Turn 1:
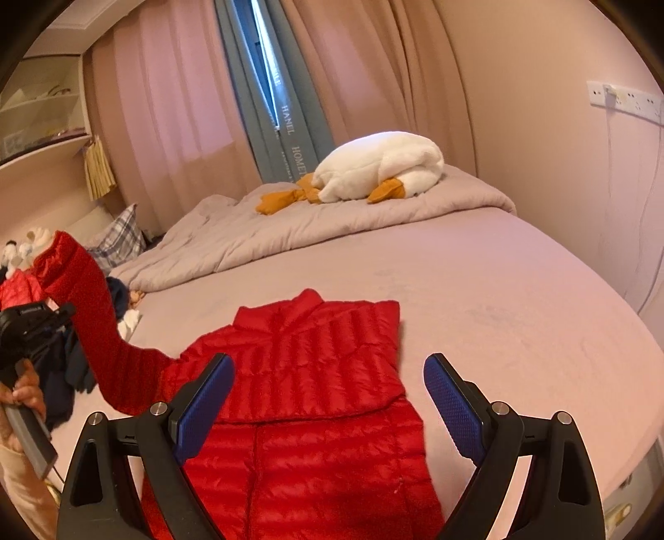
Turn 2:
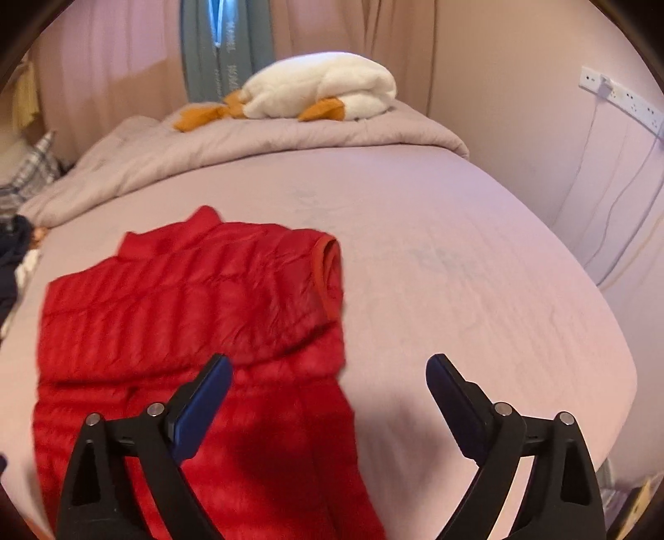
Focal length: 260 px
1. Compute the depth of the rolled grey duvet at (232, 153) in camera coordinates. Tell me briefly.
0.550 meters or so.
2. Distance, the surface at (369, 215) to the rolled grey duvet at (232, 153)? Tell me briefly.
Around 0.401 meters, point to point.
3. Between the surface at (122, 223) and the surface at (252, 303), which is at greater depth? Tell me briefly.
The surface at (122, 223) is farther.
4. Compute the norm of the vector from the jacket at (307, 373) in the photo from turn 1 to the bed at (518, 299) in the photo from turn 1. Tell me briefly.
Roughly 0.377 meters in a straight line.
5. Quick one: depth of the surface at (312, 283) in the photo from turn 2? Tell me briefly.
I'd say 0.230 meters.
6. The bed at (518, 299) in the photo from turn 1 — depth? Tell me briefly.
Maybe 0.368 meters.
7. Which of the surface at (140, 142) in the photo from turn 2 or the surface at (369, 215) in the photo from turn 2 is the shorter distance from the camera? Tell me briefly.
That's the surface at (369, 215) in the photo from turn 2.
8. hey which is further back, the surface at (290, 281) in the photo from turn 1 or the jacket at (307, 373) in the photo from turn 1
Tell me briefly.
I think the surface at (290, 281) in the photo from turn 1.
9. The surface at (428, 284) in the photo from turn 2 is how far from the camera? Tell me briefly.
The depth is 0.331 meters.
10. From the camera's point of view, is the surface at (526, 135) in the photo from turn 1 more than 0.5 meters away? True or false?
true
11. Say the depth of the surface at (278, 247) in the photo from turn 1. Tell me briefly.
0.769 meters from the camera.
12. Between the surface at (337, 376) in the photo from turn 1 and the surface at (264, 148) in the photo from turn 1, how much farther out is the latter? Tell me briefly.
That's about 0.895 meters.
